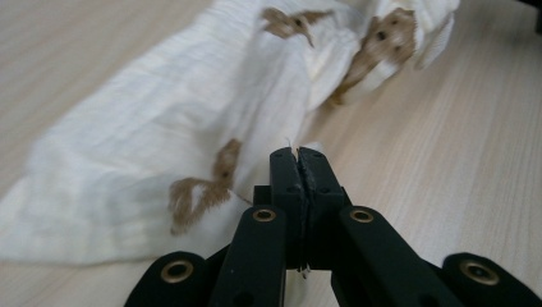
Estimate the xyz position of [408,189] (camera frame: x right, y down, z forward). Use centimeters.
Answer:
(7.9, 2.1, 15.9)

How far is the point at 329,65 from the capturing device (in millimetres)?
165

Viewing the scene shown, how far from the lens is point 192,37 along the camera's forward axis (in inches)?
8.20

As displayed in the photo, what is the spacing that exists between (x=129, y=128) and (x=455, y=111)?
8.40 inches

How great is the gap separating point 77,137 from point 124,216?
0.200ft

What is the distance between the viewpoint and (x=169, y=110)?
176 mm

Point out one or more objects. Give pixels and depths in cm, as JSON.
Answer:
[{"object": "cloth", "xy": [129, 168], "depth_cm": 15.6}]

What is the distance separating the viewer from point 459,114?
0.614ft

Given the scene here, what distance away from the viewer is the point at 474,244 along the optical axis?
5.77 inches

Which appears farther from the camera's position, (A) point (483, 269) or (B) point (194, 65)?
(B) point (194, 65)

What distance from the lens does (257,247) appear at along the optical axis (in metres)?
0.061

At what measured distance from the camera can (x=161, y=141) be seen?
0.165 meters

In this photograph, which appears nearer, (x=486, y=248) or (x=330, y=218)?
(x=330, y=218)

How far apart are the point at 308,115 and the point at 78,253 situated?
146mm

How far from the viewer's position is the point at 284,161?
9.7 centimetres

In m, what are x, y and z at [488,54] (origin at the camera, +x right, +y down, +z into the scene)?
(0.172, -0.078, 0.217)

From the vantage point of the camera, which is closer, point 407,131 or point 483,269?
point 483,269

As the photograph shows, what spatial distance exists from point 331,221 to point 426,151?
125 millimetres
